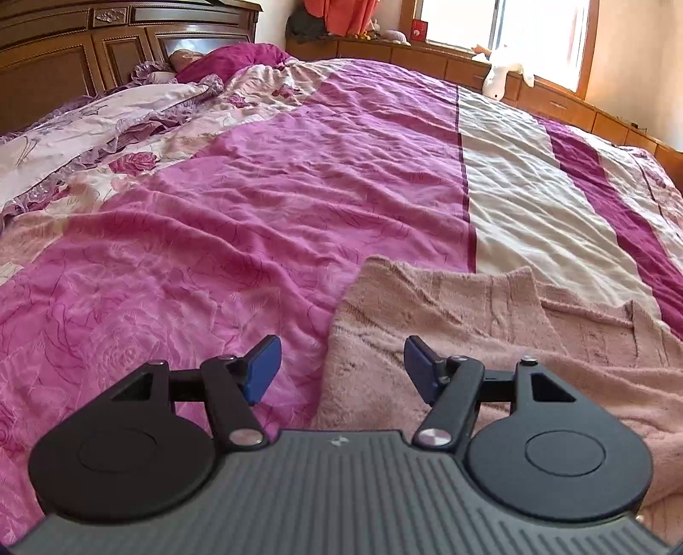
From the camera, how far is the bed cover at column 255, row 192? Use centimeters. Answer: Approx. 34.8 cm.
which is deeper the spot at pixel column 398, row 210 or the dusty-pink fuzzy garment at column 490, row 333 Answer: The spot at pixel column 398, row 210.
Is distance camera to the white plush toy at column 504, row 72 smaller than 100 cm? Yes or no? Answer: No.
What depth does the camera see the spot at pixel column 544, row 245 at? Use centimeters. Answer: Approx. 32.8 cm.
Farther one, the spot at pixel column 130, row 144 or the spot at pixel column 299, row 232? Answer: The spot at pixel column 130, row 144.
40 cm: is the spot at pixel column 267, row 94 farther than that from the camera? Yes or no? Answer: Yes.
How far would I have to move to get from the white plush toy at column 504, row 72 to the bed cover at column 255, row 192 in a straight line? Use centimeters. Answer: Approx. 203.1 cm.
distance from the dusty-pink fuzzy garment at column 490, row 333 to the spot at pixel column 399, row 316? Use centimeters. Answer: Approx. 7.1 cm.
